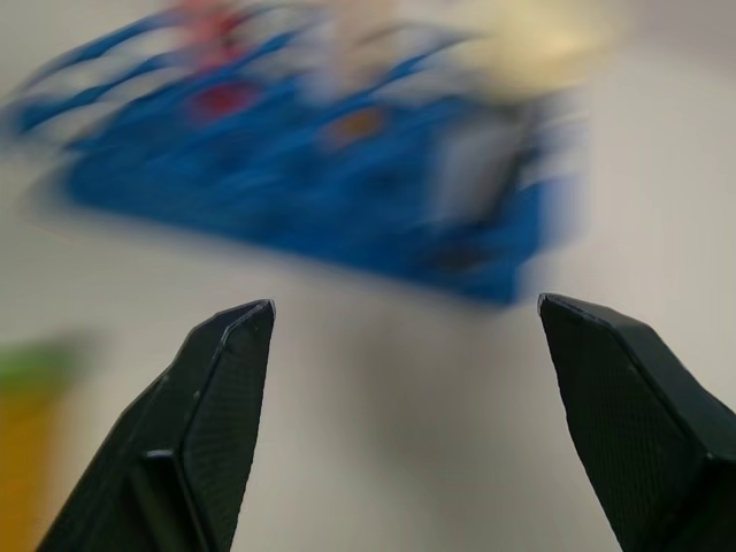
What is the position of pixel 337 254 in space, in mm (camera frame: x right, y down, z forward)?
(-12, -8, 209)

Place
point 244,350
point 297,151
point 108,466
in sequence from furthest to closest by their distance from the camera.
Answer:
point 297,151
point 244,350
point 108,466

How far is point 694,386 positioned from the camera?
6.3cm

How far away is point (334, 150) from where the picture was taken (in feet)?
0.68

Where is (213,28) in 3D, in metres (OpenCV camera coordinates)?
(-0.078, -0.127, 0.234)

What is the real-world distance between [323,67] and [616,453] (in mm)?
209

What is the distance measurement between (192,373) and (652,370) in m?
0.07

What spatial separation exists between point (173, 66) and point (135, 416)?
212 mm

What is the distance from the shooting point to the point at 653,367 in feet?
0.22

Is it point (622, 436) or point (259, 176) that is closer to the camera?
point (622, 436)

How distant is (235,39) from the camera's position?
0.756 feet

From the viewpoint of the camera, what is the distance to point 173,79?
0.22 m

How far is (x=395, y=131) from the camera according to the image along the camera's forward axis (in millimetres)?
207

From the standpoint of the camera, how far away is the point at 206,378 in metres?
0.07

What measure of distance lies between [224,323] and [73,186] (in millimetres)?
204

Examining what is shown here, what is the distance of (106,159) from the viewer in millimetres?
221

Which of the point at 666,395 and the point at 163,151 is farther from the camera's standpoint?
the point at 163,151

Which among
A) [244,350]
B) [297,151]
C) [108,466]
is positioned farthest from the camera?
[297,151]

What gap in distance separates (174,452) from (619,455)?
0.07 m

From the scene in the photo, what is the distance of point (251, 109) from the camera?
213 millimetres

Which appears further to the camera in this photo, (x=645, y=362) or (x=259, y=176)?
(x=259, y=176)

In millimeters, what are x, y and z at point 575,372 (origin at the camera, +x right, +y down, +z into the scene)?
(40, 19, 85)

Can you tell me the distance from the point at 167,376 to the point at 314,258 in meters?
0.15
